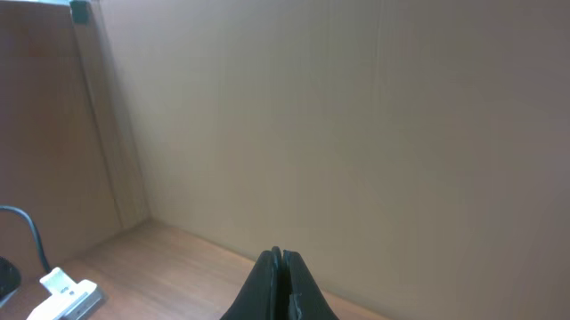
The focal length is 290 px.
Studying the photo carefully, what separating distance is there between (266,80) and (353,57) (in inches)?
7.97

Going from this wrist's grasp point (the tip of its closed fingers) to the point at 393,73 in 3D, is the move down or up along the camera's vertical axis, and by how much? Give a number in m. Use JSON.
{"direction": "up", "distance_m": 0.186}

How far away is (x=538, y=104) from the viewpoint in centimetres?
41.3

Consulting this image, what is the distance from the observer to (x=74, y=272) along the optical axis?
0.852 m

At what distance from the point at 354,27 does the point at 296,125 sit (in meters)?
0.231

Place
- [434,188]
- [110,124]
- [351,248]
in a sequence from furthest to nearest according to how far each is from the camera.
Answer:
[110,124] > [351,248] > [434,188]

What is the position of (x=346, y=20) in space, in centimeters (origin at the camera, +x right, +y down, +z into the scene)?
(11.5, -24.9, 51.5)

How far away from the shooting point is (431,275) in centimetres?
58.9

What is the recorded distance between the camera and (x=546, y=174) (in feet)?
1.421

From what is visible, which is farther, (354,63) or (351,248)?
(351,248)

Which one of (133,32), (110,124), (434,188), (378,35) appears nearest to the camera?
(378,35)

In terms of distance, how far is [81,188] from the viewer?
907 millimetres

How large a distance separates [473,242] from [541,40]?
1.119 ft

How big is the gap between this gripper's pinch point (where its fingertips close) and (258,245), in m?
0.790

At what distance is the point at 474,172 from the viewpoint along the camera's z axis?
19.15 inches

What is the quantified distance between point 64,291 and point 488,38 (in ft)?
2.104

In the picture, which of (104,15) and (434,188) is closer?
(434,188)

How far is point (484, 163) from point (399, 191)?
151 mm

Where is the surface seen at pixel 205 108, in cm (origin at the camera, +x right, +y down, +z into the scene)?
(-20.7, -13.9, 78.0)

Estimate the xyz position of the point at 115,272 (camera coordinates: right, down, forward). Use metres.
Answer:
(-0.492, 0.335, 0.846)

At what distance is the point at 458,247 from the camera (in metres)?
0.541

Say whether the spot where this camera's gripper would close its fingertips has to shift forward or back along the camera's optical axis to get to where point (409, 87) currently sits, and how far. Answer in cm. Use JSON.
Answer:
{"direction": "forward", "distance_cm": 40.2}

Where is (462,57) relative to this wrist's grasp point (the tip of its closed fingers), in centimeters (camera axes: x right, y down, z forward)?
(27.9, -19.3, 34.7)

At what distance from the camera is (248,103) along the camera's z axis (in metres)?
0.696

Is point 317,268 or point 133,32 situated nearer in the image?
point 317,268

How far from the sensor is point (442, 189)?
1.717ft

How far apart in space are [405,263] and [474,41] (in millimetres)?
441
